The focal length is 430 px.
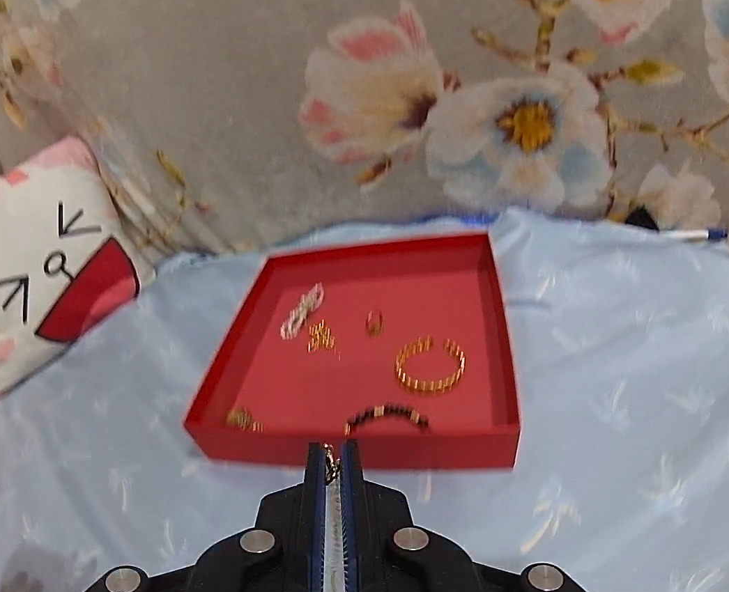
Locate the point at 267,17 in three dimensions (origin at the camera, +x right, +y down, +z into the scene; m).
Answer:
(-0.100, -0.315, 0.400)

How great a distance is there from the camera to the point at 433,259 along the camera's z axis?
45.1 cm

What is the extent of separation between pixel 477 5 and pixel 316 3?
0.164m

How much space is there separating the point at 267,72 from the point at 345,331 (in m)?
0.316

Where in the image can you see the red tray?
[502, 328]

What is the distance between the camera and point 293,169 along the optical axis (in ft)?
1.793

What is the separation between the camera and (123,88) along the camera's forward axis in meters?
0.482

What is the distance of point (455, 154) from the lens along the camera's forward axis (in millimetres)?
488

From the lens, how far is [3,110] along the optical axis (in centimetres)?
51.5

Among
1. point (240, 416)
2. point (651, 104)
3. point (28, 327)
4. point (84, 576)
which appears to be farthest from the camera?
point (28, 327)

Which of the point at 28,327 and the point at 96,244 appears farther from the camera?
the point at 96,244

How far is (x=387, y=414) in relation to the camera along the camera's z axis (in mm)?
326

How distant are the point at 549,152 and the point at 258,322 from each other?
381mm

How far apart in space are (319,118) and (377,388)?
32.8cm

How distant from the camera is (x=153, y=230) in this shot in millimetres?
661

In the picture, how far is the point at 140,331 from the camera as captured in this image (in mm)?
508

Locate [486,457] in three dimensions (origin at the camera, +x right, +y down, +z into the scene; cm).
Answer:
(8.1, 10.3, 25.9)

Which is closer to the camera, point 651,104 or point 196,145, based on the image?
point 651,104
